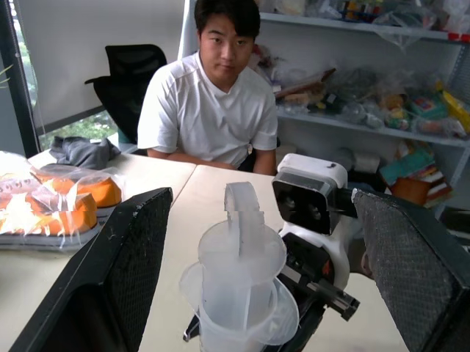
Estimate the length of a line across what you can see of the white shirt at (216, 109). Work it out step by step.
Physical span ≈ 45.4 cm
Opposite edges: (145, 96), (276, 121)
Span in the image = √((276 − 145)² + (121 − 96)²) = 133 px
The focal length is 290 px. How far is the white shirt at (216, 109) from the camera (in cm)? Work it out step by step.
Distance from the camera = focal length × physical span ÷ span in the image = 290 × 45.4 ÷ 133 = 99.0 cm
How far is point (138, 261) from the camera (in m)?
0.073
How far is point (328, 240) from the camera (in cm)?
22.1
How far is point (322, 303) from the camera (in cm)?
19.0
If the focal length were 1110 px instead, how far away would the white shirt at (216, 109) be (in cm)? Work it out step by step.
Distance from the camera = focal length × physical span ÷ span in the image = 1110 × 45.4 ÷ 133 = 378.9 cm
